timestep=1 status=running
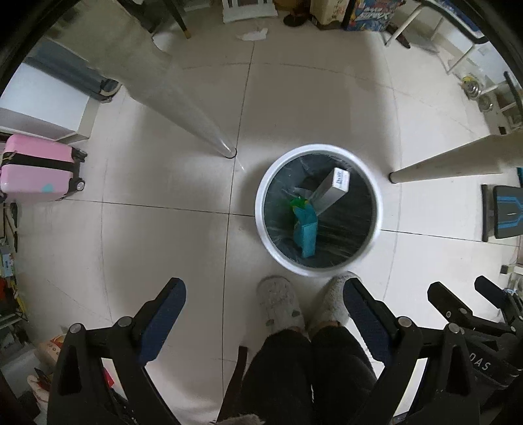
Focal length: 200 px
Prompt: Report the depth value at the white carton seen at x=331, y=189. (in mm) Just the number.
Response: 387

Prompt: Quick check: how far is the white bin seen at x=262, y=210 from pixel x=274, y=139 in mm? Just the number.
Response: 340

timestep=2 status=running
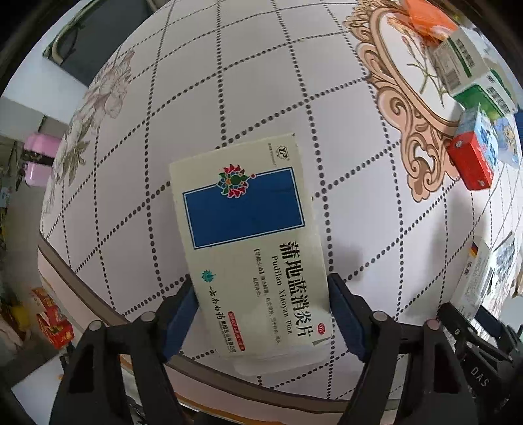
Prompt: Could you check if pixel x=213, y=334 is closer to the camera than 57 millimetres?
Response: Nope.

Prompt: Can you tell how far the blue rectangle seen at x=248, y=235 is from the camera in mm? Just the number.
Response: 105

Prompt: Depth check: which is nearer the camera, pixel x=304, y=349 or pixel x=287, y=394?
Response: pixel x=304, y=349

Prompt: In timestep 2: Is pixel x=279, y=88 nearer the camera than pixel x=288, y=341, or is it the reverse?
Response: pixel x=288, y=341

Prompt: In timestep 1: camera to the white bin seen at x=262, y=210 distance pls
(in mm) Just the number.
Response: 362

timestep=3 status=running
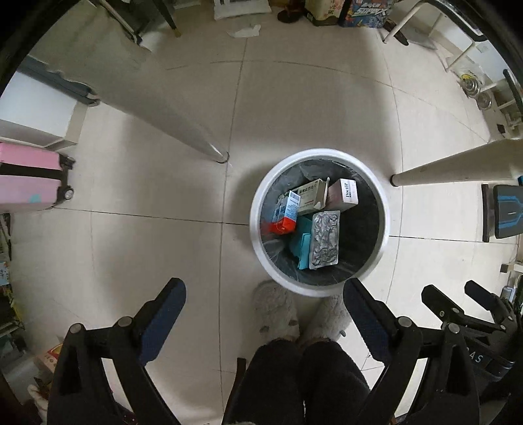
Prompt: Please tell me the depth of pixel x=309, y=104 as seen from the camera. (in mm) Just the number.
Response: 557

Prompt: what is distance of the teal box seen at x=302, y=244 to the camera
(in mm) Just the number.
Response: 379

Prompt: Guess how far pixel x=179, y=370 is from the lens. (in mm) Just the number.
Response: 615

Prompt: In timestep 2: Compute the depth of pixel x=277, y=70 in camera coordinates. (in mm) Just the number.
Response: 131

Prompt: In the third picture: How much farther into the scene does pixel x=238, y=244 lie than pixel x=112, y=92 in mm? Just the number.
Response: 462

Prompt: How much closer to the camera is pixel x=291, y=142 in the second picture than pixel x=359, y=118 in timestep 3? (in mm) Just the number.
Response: 454

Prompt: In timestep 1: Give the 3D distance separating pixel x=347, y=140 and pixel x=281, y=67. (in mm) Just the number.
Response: 372

